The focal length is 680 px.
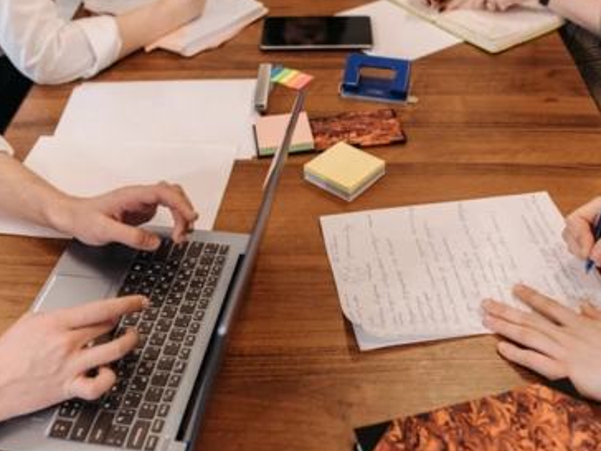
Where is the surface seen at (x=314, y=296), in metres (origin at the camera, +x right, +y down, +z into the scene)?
(0.02, 0.08, 0.73)

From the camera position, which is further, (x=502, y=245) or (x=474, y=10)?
(x=474, y=10)

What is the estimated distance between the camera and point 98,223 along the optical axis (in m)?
0.78

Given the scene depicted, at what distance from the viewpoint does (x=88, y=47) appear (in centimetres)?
109

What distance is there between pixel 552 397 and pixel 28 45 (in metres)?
0.91

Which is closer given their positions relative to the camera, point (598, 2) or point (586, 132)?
point (586, 132)

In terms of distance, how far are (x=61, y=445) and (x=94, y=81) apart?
2.19 ft

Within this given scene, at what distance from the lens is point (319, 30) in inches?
46.0

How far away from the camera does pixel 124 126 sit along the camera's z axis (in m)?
1.00

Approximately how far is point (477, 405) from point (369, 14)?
82 centimetres

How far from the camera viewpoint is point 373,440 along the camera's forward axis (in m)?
0.58

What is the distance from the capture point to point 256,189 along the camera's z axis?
88 cm

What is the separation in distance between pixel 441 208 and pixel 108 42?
0.62 m

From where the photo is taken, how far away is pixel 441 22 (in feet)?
3.88

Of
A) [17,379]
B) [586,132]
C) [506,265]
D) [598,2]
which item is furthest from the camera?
[598,2]

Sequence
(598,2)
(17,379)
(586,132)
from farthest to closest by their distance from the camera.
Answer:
(598,2), (586,132), (17,379)

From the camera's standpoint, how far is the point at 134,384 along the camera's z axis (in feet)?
2.11

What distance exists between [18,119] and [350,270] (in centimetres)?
58

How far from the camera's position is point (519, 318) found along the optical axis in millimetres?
686

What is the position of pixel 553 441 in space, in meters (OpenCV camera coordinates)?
(0.21, 0.18, 0.58)

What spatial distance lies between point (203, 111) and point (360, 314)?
46 centimetres

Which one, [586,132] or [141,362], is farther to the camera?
[586,132]

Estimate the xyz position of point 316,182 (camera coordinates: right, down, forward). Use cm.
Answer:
(2, -6, 88)
